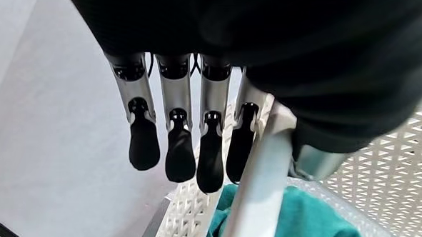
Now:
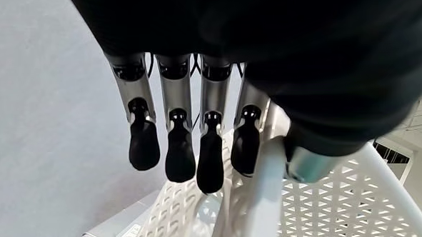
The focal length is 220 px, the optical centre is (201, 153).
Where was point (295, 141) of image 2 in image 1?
on the gripper
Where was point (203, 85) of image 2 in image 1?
on the gripper
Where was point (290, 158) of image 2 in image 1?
on the gripper
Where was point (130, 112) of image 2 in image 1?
on the gripper
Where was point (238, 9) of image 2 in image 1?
on the gripper
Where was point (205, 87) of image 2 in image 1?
on the gripper
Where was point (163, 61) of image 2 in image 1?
on the gripper
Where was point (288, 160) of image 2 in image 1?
on the gripper
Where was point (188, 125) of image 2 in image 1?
on the gripper
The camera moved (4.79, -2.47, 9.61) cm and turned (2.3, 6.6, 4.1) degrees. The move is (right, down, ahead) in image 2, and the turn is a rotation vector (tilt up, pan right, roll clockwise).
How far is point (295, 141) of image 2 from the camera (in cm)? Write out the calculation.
In image 1: it moves with the camera, so can't triangulate
Estimated depth ≈ 8.3 cm
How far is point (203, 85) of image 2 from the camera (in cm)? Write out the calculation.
In image 1: it moves with the camera, so can't triangulate
Estimated depth ≈ 11.2 cm
